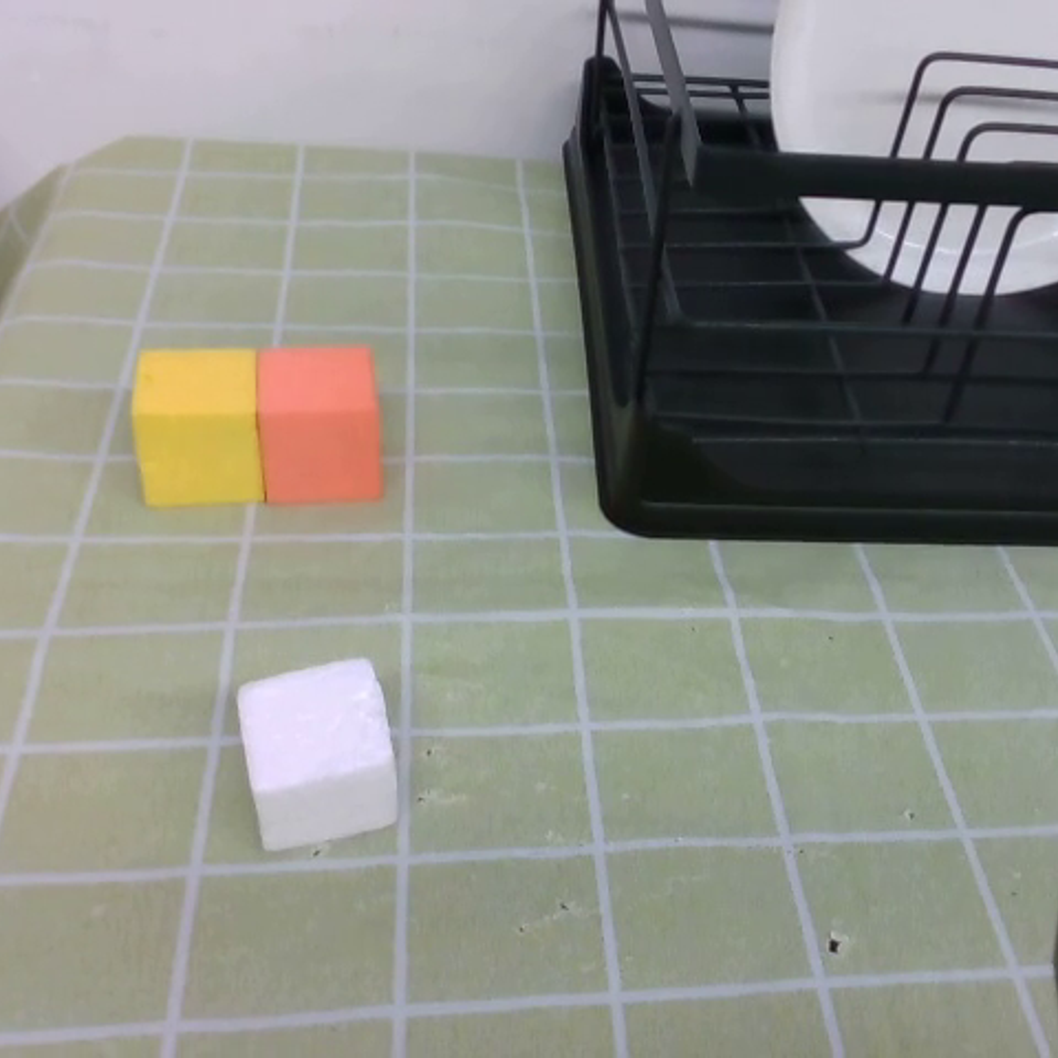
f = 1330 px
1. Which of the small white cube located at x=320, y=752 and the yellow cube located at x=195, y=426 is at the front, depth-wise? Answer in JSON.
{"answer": "small white cube"}
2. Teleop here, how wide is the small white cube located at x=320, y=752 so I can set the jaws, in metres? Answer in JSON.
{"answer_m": 0.033}
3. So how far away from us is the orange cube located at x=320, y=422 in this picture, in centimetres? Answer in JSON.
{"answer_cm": 41.1}
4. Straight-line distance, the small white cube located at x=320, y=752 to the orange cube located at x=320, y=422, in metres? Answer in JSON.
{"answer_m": 0.132}
